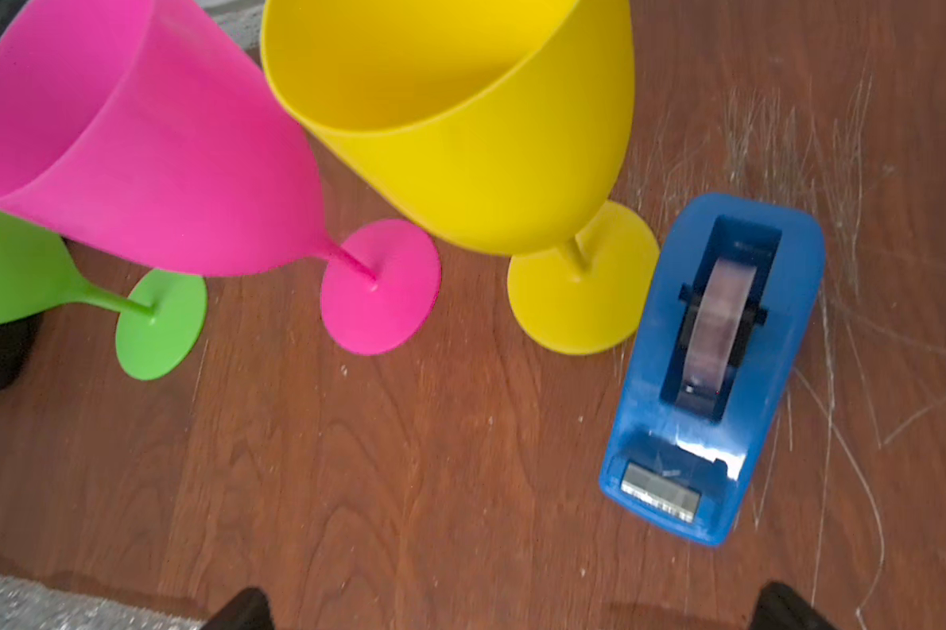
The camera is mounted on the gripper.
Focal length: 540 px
<question>Suppose something hits the blue dispenser at (711,374) on the side next to the pink goblet at (143,118). Does the blue dispenser at (711,374) move left or right in the image?</question>
<answer>Right</answer>
<question>Is the pink goblet at (143,118)'s center x pixel coordinate greater than the blue dispenser at (711,374)'s?</question>
<answer>No</answer>
